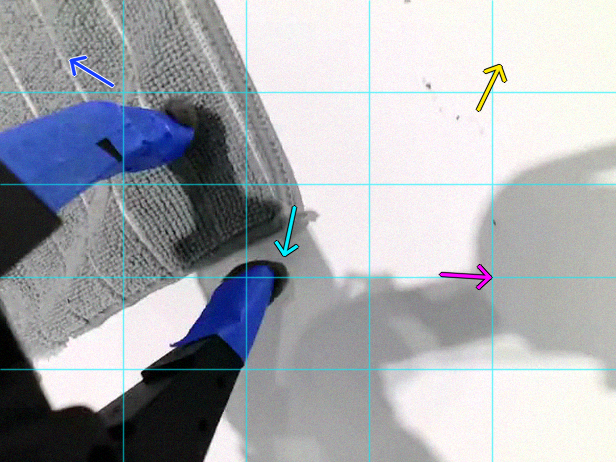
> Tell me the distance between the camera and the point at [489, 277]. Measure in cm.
About 12.9 cm from the camera.
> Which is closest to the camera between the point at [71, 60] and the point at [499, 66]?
The point at [499, 66] is the nearer one.
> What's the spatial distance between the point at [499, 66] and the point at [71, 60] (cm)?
It comes to 14.2 cm.
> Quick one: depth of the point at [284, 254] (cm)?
Its depth is about 15.6 cm.
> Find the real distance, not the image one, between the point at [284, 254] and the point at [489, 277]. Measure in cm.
6.3 cm
